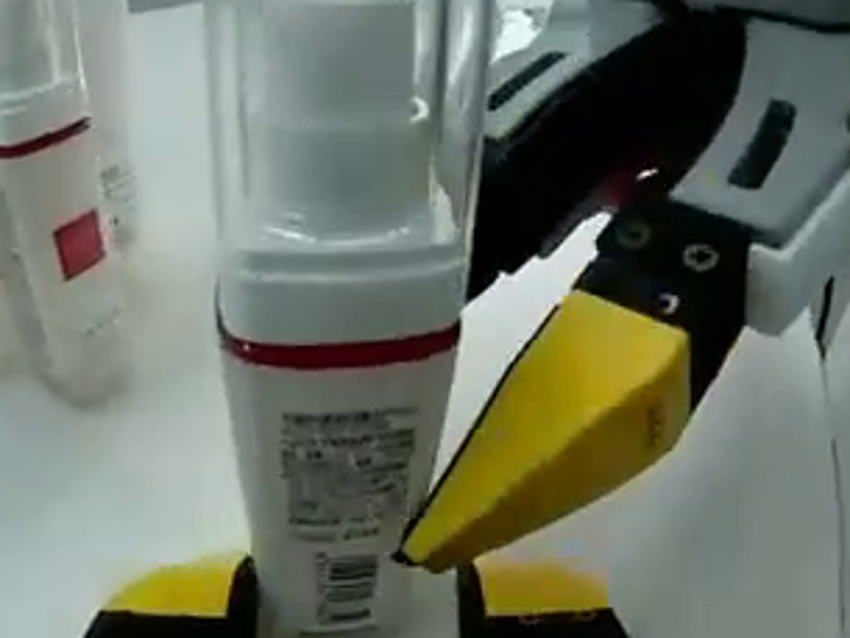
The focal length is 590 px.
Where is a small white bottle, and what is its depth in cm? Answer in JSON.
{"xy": [29, 137], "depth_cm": 12.3}
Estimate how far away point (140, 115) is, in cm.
41.4
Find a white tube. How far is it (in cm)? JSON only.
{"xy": [346, 48], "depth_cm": 5.1}
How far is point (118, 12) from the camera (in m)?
0.17
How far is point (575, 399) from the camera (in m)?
0.07
